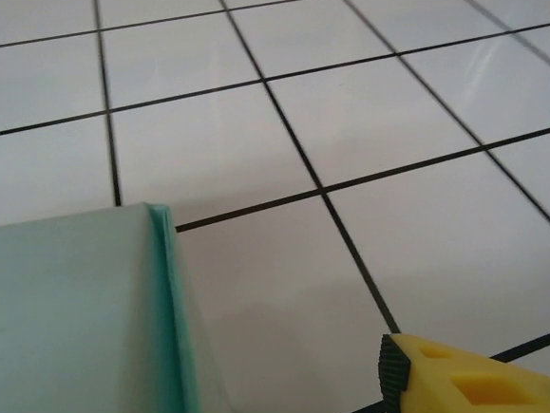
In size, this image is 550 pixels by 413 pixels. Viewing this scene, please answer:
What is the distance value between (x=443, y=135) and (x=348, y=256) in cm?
10.3

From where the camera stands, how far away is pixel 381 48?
0.895 feet

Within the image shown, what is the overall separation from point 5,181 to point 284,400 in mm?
179

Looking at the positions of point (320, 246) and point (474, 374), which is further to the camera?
point (320, 246)

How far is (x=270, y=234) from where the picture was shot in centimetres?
17.7

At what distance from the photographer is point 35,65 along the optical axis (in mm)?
262

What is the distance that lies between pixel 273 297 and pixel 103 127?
147mm

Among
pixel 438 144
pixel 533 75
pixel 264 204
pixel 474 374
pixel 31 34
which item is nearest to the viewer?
pixel 474 374

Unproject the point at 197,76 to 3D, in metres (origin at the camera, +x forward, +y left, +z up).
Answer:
(0.253, 0.052, 0.087)

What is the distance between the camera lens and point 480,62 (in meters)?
0.26

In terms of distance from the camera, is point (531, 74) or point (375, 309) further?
point (531, 74)

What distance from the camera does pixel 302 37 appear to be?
282mm

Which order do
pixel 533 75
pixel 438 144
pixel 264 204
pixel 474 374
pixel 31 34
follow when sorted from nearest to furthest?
pixel 474 374 → pixel 264 204 → pixel 438 144 → pixel 533 75 → pixel 31 34

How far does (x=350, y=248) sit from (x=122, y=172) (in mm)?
125

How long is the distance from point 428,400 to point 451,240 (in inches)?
4.93

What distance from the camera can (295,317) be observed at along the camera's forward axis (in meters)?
0.15

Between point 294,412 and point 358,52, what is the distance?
0.24m

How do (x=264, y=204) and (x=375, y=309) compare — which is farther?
(x=264, y=204)

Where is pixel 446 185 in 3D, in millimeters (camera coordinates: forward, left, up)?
(195, -90, 11)

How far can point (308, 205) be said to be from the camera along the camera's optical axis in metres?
0.19

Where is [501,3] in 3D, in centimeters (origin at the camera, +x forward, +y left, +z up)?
(31.5, -19.0, 17.1)

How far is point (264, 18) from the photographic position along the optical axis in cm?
29.9

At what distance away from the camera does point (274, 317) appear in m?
0.15
